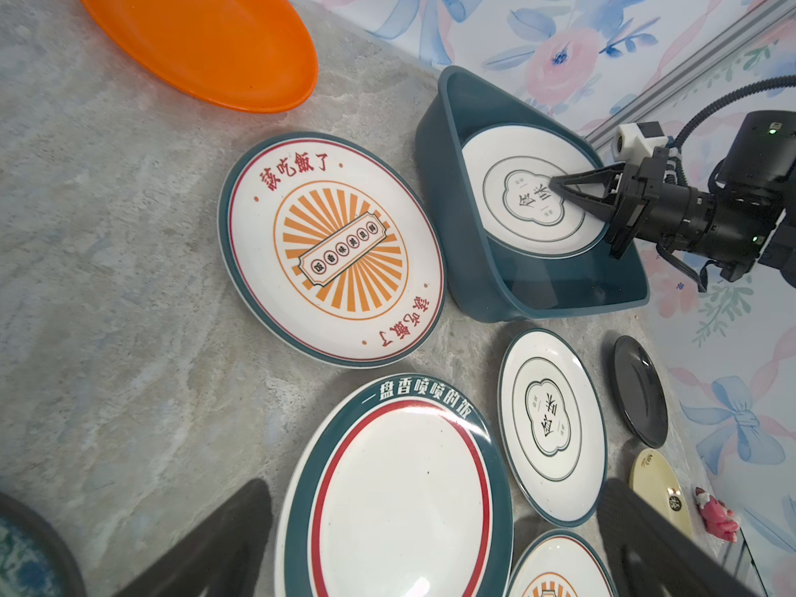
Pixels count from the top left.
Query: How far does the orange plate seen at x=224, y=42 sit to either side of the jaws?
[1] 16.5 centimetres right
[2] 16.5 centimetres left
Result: 2
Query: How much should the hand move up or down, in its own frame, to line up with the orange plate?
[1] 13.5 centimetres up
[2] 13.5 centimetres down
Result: 1
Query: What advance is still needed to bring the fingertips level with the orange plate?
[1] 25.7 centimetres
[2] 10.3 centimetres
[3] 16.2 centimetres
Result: 1
